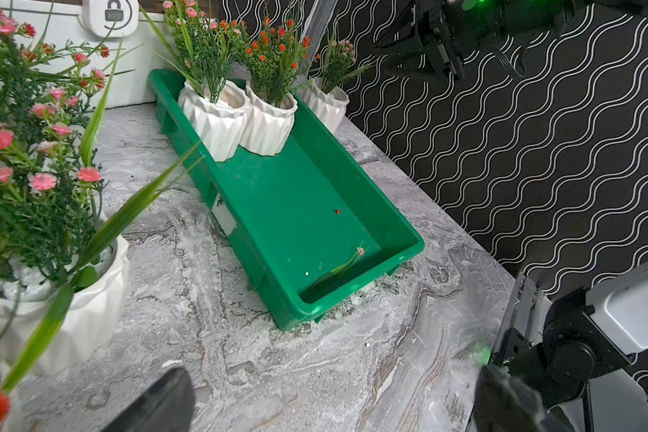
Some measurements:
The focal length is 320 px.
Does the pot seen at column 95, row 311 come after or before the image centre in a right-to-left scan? after
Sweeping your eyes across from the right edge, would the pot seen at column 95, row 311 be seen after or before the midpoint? after
